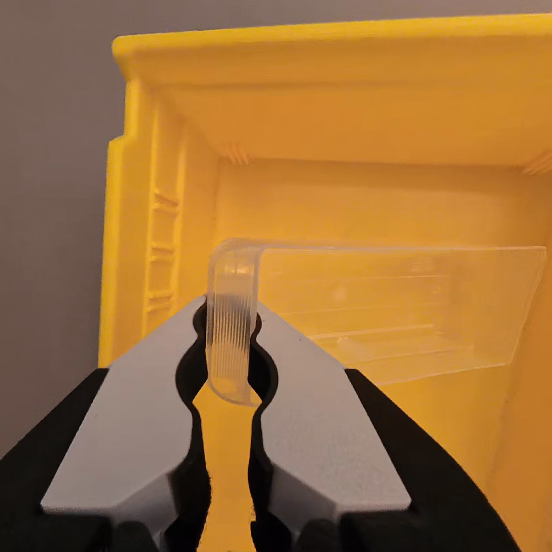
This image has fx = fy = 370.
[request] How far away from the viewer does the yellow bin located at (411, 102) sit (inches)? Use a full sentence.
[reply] Relative to the camera, the yellow bin located at (411, 102) sits at a depth of 6.6 inches.
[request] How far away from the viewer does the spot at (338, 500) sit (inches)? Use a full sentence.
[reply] Relative to the camera, the spot at (338, 500) sits at a depth of 2.4 inches.
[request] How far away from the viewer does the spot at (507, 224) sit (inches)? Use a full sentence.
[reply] Relative to the camera, the spot at (507, 224) sits at a depth of 8.9 inches.
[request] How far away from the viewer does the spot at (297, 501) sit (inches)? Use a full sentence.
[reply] Relative to the camera, the spot at (297, 501) sits at a depth of 2.5 inches.
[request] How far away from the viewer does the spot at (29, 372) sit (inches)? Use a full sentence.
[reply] Relative to the camera, the spot at (29, 372) sits at a depth of 10.1 inches.
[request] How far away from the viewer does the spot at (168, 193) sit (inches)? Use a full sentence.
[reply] Relative to the camera, the spot at (168, 193) sits at a depth of 7.0 inches.
